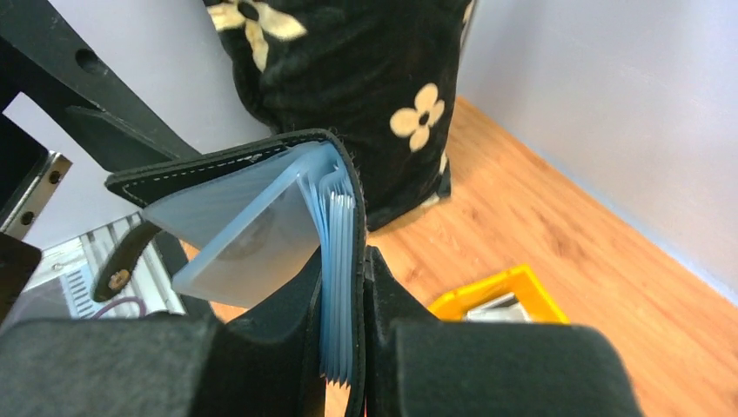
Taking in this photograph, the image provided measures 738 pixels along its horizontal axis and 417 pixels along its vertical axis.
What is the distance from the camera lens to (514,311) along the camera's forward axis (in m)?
0.554

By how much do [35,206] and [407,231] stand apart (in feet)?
1.790

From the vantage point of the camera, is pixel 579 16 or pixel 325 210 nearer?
pixel 325 210

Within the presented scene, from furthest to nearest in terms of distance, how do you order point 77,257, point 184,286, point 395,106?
1. point 77,257
2. point 395,106
3. point 184,286

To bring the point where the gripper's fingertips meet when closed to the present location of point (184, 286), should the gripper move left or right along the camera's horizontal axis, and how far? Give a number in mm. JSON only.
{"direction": "left", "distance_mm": 50}

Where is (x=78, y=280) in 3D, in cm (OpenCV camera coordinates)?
(-42.7, 11.0, 55.2)

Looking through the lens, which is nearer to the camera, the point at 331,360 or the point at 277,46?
the point at 331,360

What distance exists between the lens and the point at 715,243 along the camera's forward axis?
23.97 inches

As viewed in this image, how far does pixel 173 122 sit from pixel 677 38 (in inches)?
29.58

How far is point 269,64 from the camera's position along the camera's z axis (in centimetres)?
45.9

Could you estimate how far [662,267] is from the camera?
649 millimetres

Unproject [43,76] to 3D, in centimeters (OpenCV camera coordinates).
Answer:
(-10.2, -4.1, 11.8)

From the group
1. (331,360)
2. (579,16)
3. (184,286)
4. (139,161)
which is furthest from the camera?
(579,16)

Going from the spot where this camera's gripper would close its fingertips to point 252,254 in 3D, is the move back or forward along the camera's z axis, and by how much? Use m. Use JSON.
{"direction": "back", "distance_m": 0.022}

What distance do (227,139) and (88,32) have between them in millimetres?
245

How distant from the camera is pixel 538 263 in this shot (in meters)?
0.636

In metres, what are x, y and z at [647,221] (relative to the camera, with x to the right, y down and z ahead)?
(0.518, 0.027, 0.680)

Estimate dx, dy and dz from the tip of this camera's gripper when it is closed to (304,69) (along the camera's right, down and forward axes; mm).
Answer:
(-66, -180, 286)

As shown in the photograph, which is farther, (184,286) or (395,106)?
(395,106)

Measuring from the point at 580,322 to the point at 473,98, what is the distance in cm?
54.3

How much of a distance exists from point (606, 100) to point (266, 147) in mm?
717

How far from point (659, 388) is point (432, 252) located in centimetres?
36.6

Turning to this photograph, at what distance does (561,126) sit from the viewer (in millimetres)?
735

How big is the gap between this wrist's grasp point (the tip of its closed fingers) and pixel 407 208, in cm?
50.0

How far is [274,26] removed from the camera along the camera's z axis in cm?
41.7

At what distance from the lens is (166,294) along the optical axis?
552mm

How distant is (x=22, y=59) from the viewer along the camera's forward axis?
113 mm
